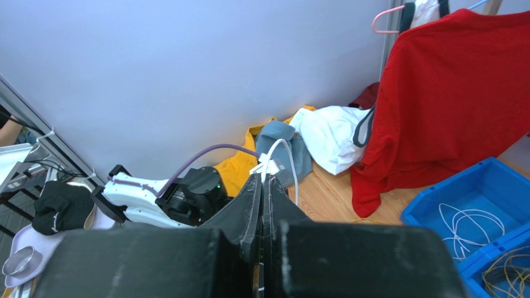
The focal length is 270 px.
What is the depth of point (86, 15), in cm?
52.7
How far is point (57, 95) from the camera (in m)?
0.589
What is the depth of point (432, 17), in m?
0.425
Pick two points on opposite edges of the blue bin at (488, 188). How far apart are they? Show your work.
True span ~ 16.8 cm
Edges: (452, 176), (494, 254)
Apparent span = sqrt((494 - 452)**2 + (254 - 176)**2) = 89 px
